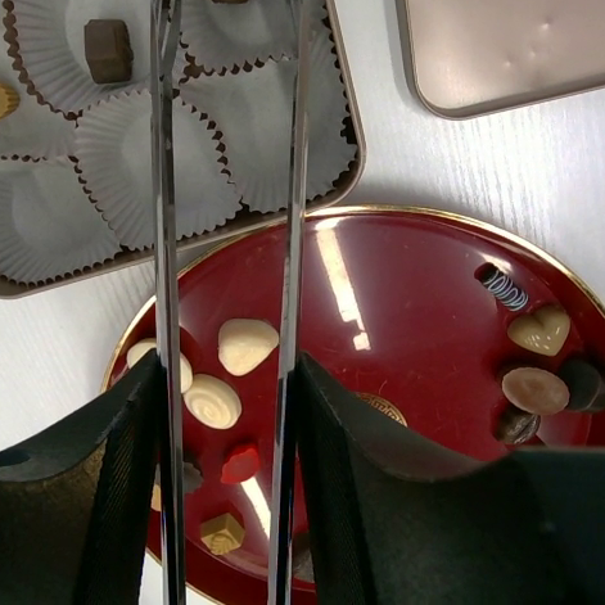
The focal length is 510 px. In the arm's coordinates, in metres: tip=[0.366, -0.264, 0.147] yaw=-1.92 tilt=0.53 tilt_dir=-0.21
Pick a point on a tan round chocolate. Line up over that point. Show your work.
Tan round chocolate: pixel (533, 389)
Spot straight below the gripper: (247, 251)
Error right in the image ≈ 0.155 m
Error up in the image ≈ -0.068 m
Image right, in the arm's axes = (cos(yaw), sin(yaw)) = (cos(-1.92), sin(-1.92)) = (-0.342, -0.940)
Image up, in the arm's axes = (-sin(yaw), cos(yaw)) = (0.940, -0.342)
Move = error right × image right + error up × image up = 0.155 × (-0.342, -0.940) + (-0.068) × (0.940, -0.342) = (-0.117, -0.122) m
Goal = tip + move = (0.366, -0.264) + (-0.117, -0.122) = (0.249, -0.386) m
Length of the move = √((-0.117)² + (-0.122)²) = 0.169 m
Lined up before the move (within 0.02 m)? 0.169 ≥ 0.02, so no
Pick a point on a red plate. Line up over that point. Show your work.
Red plate: pixel (401, 323)
Spot straight below the gripper: (247, 251)
Error right in the image ≈ 0.085 m
Error up in the image ≈ -0.039 m
Image right, in the arm's axes = (cos(yaw), sin(yaw)) = (cos(-1.92), sin(-1.92)) = (-0.342, -0.940)
Image up, in the arm's axes = (-sin(yaw), cos(yaw)) = (0.940, -0.342)
Move = error right × image right + error up × image up = 0.085 × (-0.342, -0.940) + (-0.039) × (0.940, -0.342) = (-0.066, -0.067) m
Goal = tip + move = (0.366, -0.264) + (-0.066, -0.067) = (0.300, -0.331) m
Length of the move = √((-0.066)² + (-0.067)²) = 0.094 m
Lined up before the move (within 0.02 m)? 0.094 ≥ 0.02, so no
